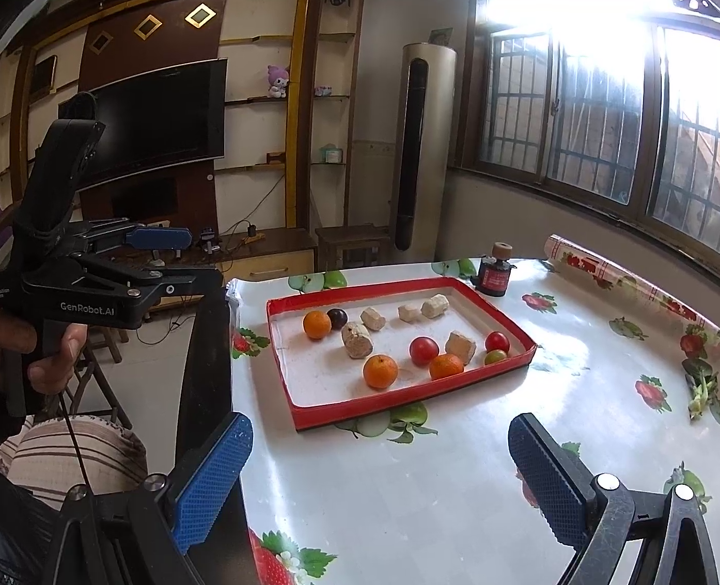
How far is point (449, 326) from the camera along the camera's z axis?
0.430 metres

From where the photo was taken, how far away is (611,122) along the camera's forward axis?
111.5 cm

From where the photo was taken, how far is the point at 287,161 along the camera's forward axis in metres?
2.033

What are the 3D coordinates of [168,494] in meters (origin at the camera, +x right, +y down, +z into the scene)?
(-0.051, 0.050, 0.058)

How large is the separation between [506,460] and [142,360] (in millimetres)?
1802

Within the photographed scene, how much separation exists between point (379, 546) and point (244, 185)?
2.260 m

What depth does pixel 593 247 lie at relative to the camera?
1222mm

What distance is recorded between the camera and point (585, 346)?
1.300ft

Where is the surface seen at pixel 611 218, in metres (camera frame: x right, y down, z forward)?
(1.134, -0.378, 1.093)

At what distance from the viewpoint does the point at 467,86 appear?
6.005 ft

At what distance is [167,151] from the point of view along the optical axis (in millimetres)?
1637

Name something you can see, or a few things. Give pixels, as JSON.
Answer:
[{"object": "red-rimmed tray", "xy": [280, 351]}]

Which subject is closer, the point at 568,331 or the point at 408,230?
the point at 568,331

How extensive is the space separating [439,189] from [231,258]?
4.710ft

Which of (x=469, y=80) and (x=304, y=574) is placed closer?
(x=304, y=574)

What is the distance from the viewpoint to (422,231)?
2.189 m

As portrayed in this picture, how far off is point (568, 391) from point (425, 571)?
274 millimetres

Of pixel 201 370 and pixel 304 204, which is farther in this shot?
pixel 304 204
